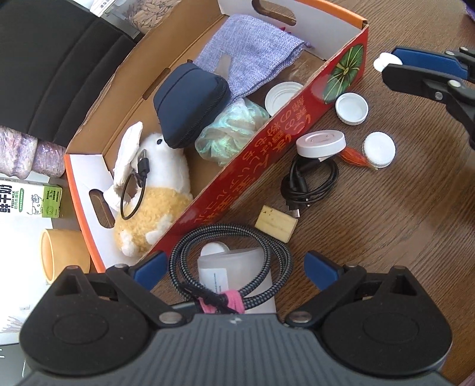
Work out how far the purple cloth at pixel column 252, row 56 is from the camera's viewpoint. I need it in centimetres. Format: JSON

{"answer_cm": 17.8}

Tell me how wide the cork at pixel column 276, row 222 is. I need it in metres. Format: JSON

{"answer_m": 0.021}

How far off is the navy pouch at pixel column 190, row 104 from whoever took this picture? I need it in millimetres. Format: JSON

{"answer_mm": 164}

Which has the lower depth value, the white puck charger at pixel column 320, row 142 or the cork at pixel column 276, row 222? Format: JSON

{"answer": "white puck charger"}

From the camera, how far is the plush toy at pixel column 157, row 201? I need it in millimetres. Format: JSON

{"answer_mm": 183}

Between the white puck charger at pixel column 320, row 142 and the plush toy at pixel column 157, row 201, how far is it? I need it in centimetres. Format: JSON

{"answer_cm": 14.1}

